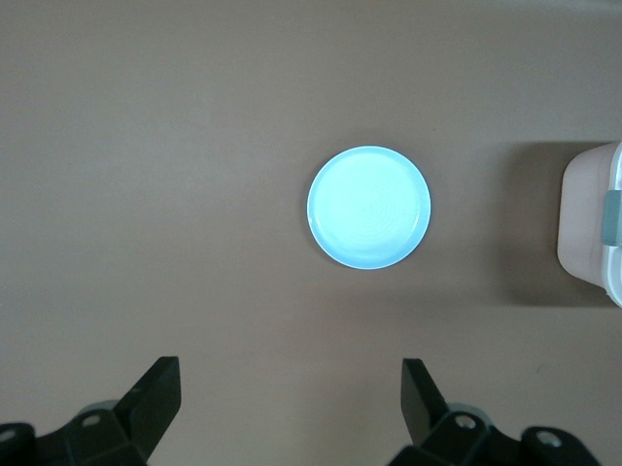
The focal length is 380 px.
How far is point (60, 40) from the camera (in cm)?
57.0
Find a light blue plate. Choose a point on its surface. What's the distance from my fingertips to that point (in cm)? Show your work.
Where the fingertips would meet: pixel (290, 379), depth: about 16.4 cm
Light blue plate: pixel (367, 204), depth: about 58.2 cm
Forward = object depth - fingertip depth = 58.2 - 16.4 = 41.8 cm
Right of the fingertips: about 9.3 cm
Down from the fingertips: about -11.3 cm
Straight-line distance = sqrt(forward^2 + right^2 + down^2) = sqrt(41.8^2 + 9.3^2 + (-11.3)^2) = 44.3 cm
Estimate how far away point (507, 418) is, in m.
0.620
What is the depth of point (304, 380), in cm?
61.8
